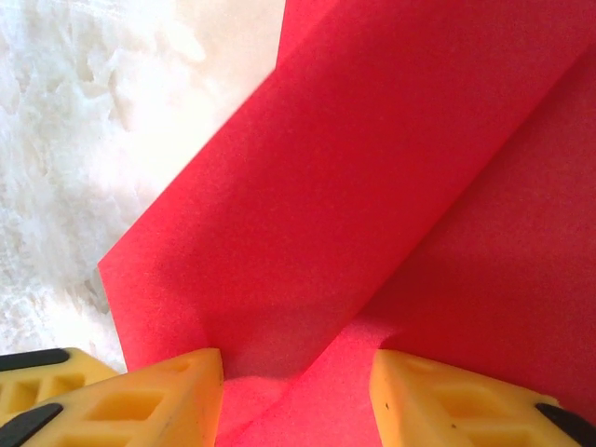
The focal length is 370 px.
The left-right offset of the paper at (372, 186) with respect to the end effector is 0.015 m right.
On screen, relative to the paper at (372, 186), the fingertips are lower.
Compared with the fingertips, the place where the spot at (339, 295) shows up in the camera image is higher.
